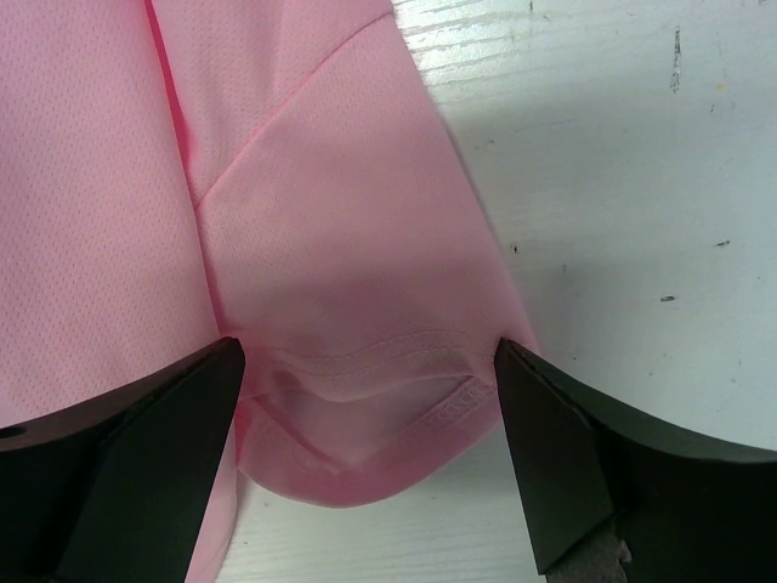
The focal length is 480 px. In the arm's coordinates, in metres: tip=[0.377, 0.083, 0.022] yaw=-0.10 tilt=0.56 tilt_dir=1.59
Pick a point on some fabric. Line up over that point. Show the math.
Fabric: pixel (236, 169)
Going straight down, the gripper lands at: (369, 347)
Offset right in the image ~ -0.037 m
Offset up in the image ~ 0.055 m
Image right, in the arm's axes = (cos(yaw), sin(yaw)) = (cos(-0.10), sin(-0.10)) = (0.995, -0.100)
Image up, in the arm's axes = (-sin(yaw), cos(yaw)) = (0.100, 0.995)
Move = offset right * image right + offset up * image up = -0.037 * (0.995, -0.100) + 0.055 * (0.100, 0.995) = (-0.031, 0.058) m
Target = tip + move = (0.377, 0.083) + (-0.031, 0.058) = (0.346, 0.141) m
Distance to move = sqrt((-0.031)**2 + 0.058**2) = 0.066 m
Lined up to begin with (within 0.02 m)? 0.066 >= 0.02, so no
